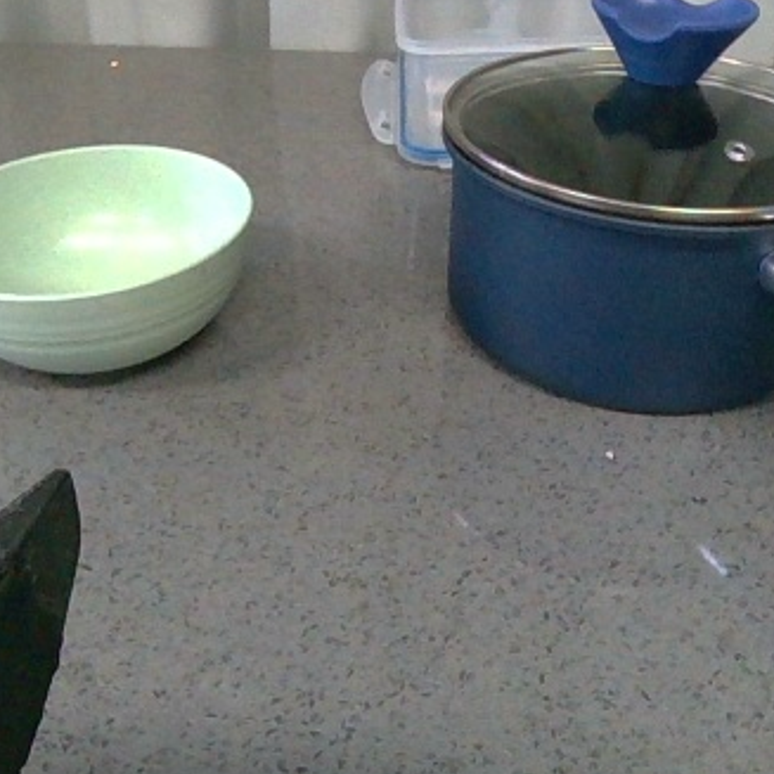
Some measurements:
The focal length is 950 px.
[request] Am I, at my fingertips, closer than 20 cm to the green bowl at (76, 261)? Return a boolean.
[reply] false
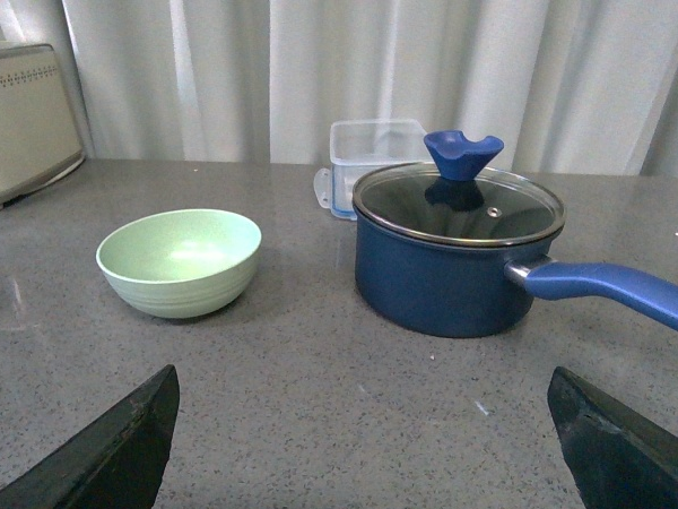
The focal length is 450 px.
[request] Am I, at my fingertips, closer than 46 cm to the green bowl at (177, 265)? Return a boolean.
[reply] true
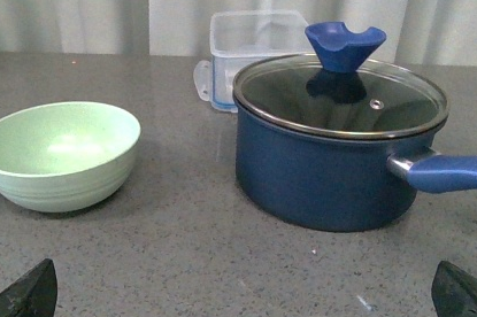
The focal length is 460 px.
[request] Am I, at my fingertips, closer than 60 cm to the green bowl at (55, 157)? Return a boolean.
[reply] true
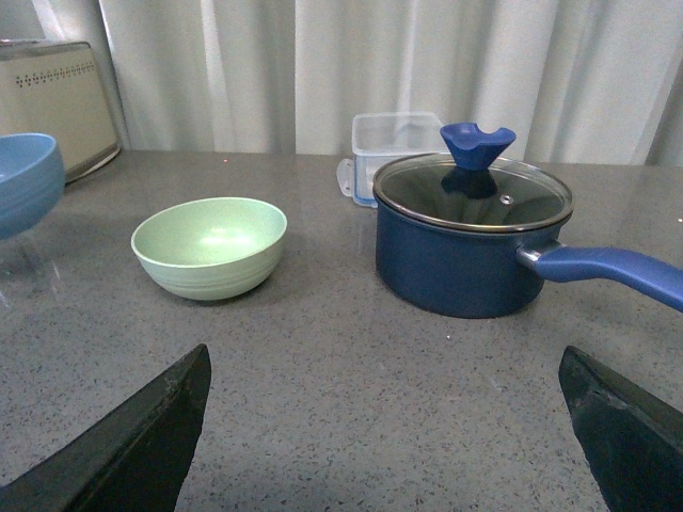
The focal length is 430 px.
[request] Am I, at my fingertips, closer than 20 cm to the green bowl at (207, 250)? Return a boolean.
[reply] false
